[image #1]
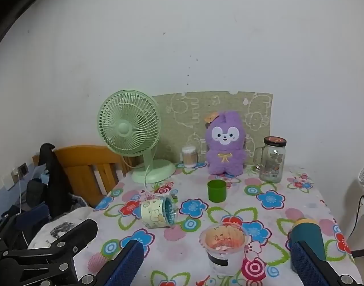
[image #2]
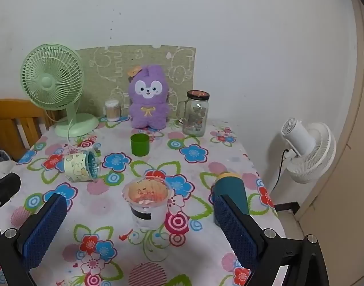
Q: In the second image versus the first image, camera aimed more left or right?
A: Right.
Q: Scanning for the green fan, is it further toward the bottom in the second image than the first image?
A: No.
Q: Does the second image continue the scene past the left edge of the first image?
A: No.
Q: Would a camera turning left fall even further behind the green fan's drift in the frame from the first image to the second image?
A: No.
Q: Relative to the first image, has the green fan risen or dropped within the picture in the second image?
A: Risen.
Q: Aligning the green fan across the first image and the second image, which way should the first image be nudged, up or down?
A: Up.
